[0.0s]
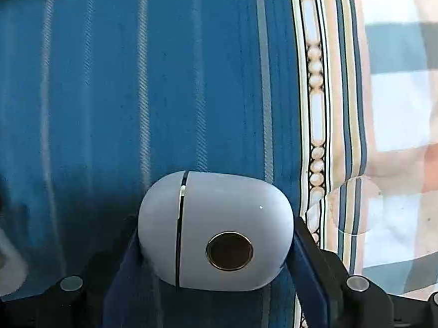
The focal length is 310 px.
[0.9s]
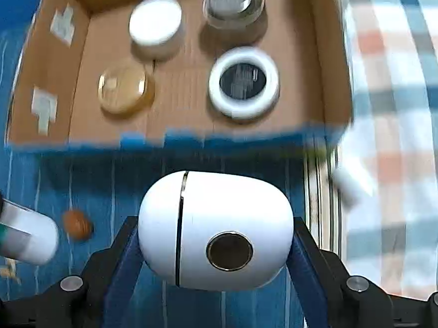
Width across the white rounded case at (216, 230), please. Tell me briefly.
The white rounded case at (216, 230) has a width of 2.2 in.
